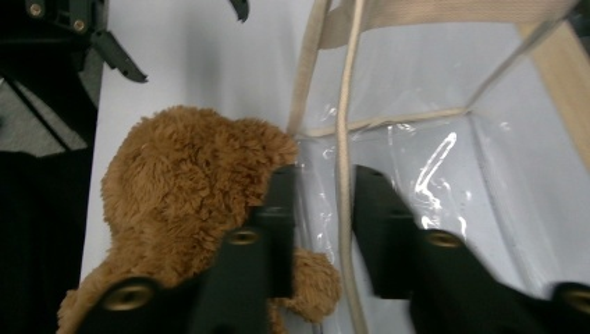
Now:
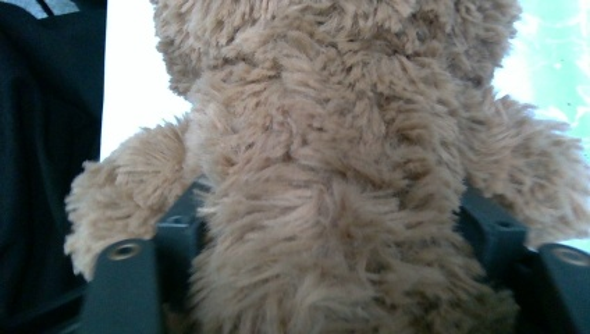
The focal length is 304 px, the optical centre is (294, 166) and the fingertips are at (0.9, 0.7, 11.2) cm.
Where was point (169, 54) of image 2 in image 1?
[109, 223]
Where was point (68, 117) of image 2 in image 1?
[63, 236]
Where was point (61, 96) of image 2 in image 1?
[59, 222]
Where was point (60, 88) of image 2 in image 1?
[59, 216]
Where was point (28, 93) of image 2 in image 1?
[38, 226]
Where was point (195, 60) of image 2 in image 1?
[118, 227]
